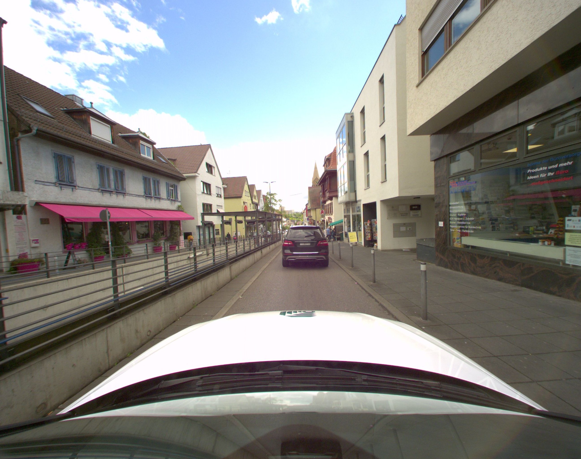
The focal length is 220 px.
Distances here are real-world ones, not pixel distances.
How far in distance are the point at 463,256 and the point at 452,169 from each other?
266cm

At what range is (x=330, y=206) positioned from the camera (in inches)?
1219

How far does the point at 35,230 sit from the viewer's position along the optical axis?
33.3 ft

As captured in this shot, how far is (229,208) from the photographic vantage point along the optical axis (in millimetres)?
45509

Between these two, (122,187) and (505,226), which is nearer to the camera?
(505,226)

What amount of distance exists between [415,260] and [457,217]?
7.90ft

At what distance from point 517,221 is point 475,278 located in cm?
271

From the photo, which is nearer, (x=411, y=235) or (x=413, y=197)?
(x=413, y=197)

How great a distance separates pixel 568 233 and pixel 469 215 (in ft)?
9.24

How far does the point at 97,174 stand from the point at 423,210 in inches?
775

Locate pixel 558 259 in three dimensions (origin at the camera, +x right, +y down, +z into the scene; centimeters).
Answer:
(492, 57, 406)

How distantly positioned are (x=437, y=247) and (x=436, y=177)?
231 centimetres

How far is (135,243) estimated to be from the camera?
634 inches

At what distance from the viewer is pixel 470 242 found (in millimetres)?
6095

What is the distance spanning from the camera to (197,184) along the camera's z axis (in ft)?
84.0

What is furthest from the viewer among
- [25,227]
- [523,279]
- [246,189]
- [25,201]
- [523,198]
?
[246,189]

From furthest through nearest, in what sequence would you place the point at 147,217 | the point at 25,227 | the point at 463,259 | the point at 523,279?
the point at 147,217 > the point at 25,227 > the point at 463,259 > the point at 523,279

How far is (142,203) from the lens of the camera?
17.0 m

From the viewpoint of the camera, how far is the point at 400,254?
35.3ft

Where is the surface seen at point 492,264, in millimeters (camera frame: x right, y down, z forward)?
(4804, 877, 5267)

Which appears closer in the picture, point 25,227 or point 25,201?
point 25,201

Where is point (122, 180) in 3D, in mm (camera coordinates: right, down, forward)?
(-12017, -3315, 15189)

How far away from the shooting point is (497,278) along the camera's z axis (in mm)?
5121
